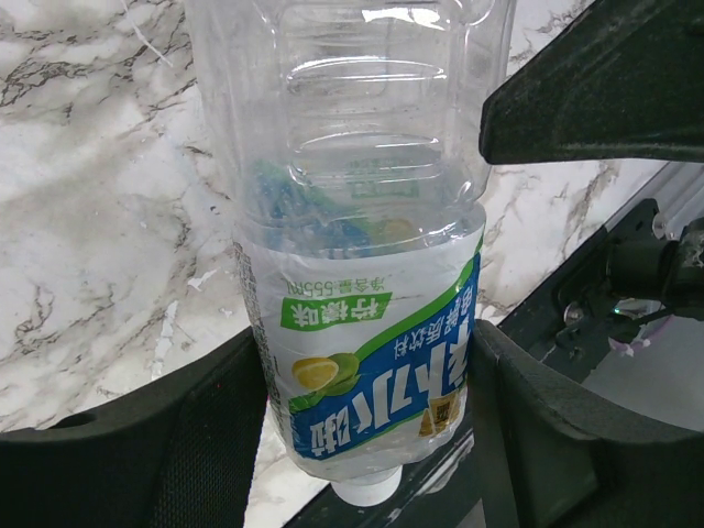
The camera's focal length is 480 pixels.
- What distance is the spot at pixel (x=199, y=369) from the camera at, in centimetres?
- 10.4 cm
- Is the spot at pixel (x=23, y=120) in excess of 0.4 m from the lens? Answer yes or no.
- no
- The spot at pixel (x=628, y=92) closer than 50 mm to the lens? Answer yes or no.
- no
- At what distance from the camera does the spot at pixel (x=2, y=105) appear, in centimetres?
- 24.8 cm
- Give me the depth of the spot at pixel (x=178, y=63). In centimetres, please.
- 28.4 cm
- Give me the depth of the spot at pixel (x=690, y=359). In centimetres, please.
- 59.2 cm
